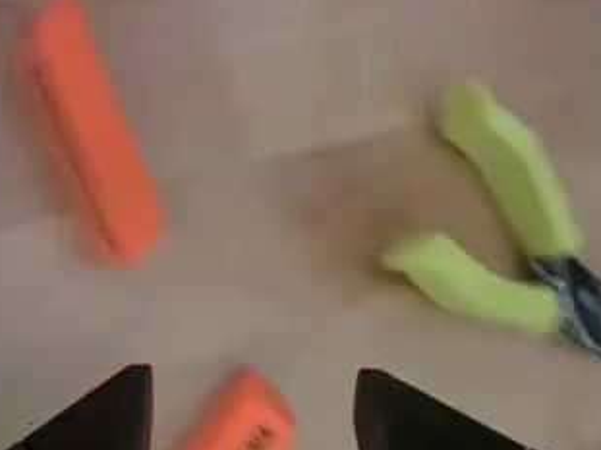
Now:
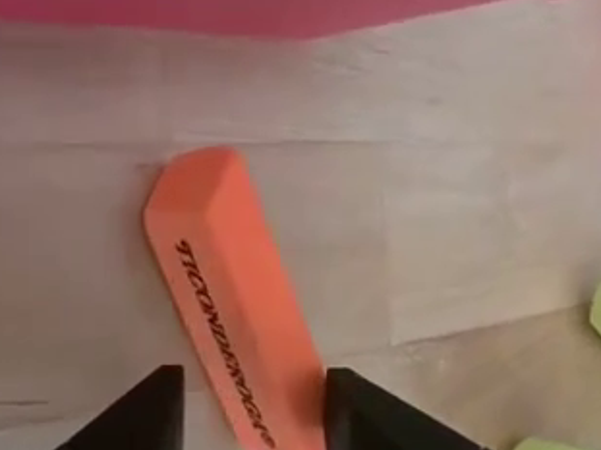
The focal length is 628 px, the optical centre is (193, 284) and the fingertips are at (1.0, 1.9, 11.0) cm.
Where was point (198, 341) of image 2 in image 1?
[60, 166]
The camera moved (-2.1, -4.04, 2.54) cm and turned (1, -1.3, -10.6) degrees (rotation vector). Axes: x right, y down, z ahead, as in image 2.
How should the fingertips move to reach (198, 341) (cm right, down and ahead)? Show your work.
In image 1: (60, 166)
Lens distortion: small
Without the rotation = (60, 166) rotated by (-1, 1.3, 10.6) degrees = (98, 157)
Parallax in y = 157 - 341 = -184 px
Pixels from centre = 157 - 284 = -127 px
Depth = (focal length * move down - pixels from centre * move ahead) / parallax = (628 * (-4.04) - (-127) * 2.54) / (-184) = (-2537.12 - (-322.58)) / (-184) = -2214.54 / (-184) = 12.0 cm
Right of the camera = (x - centre x) * depth / focal length = (198 - 193) * 12.0 / 628 = 0.1 cm
Down from the camera = (y - centre y) * depth / focal length = (341 - 284) * 12.0 / 628 = 1.1 cm
Offset = (right, down, depth) - fingertips = (0.1, 1.1, 12.0) - (1.0, 1.9, 11.0) = (-0.9, -0.8, 1.0) cm
Between the fingers? maybe
